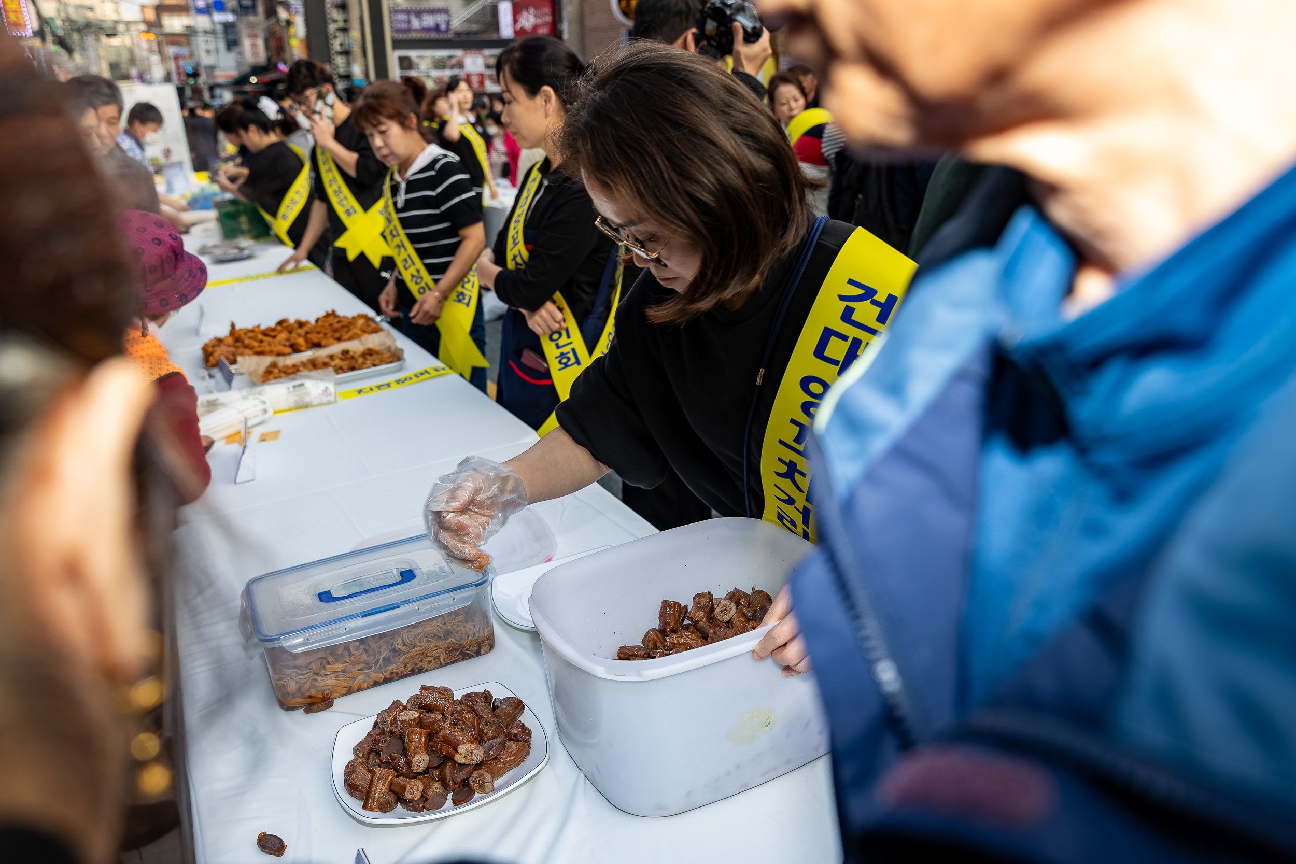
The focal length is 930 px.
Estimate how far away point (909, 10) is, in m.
0.498
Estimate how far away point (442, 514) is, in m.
1.320
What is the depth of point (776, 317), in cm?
130.6
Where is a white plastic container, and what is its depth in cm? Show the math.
Position in the image: (675, 694)
Opposite edges: (629, 544), (717, 798)
Span in pixels = √((717 − 629)² + (798 − 544)²) = 269 px
Physical span ≈ 30.1 cm
Distance from the camera = focal length × physical span ÷ span in pixels = 930 × 30.1 ÷ 269 = 104.1 cm
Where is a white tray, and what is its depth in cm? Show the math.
Position in the image: (447, 808)
Opposite edges: (333, 788), (548, 744)
Span in pixels = √((548 − 333)² + (788 − 744)²) = 219 px
Physical span ≈ 25.8 cm
Distance from the camera = focal length × physical span ÷ span in pixels = 930 × 25.8 ÷ 219 = 109.6 cm
